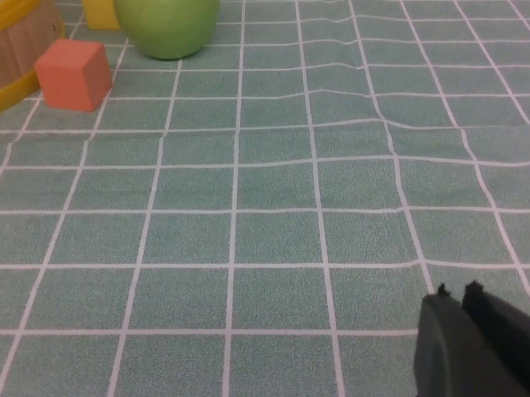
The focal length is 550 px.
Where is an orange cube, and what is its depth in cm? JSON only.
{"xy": [72, 67], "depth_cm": 38.1}
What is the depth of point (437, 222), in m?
0.30
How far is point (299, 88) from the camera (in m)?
0.40
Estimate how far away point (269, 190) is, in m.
0.33
